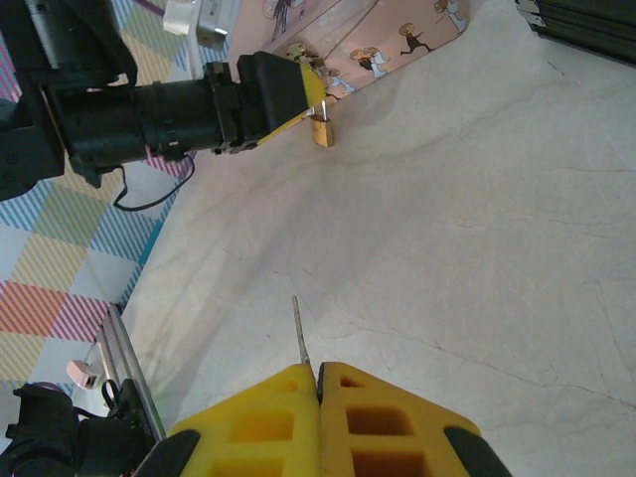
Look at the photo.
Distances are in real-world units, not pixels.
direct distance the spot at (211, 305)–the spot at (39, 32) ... 30 centimetres.
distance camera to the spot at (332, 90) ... 39 centimetres.
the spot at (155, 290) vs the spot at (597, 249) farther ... The spot at (155, 290).
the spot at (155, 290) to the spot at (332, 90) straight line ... 40 centimetres.
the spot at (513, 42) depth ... 27 centimetres.
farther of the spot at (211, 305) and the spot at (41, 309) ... The spot at (41, 309).
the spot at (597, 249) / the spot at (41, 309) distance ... 78 centimetres.
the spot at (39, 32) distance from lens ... 24 centimetres.
